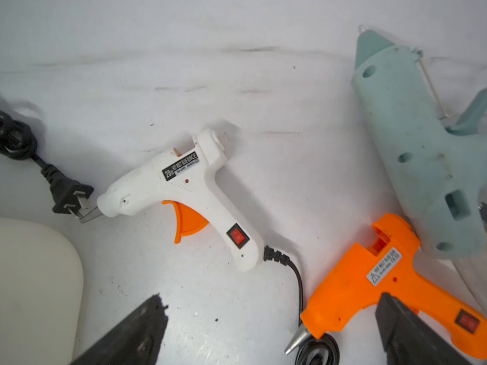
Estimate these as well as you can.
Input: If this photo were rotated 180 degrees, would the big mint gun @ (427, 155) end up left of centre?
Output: Yes
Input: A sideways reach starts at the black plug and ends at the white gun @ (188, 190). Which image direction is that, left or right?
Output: Right
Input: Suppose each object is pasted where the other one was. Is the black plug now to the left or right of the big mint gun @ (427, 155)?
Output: Right
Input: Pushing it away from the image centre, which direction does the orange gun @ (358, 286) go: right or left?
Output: Right
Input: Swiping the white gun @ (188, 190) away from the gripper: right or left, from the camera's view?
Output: Left
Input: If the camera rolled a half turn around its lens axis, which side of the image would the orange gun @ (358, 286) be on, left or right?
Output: Left
